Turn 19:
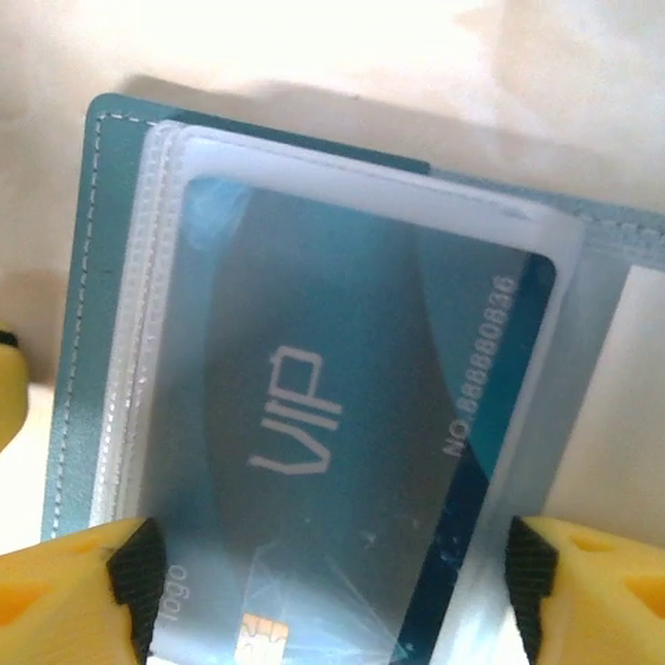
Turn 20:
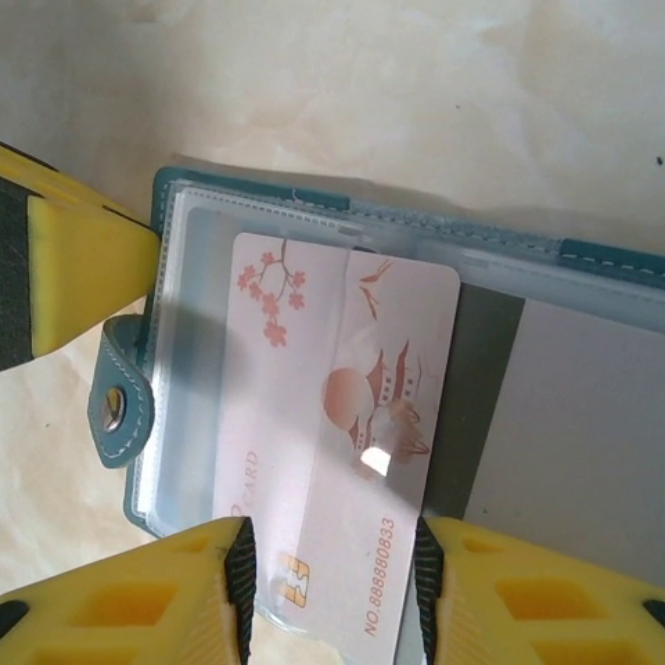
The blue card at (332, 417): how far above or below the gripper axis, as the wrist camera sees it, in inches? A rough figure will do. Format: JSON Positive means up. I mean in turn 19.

{"up_in": 1}

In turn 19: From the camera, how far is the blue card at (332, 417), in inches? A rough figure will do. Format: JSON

{"answer_in": 3}

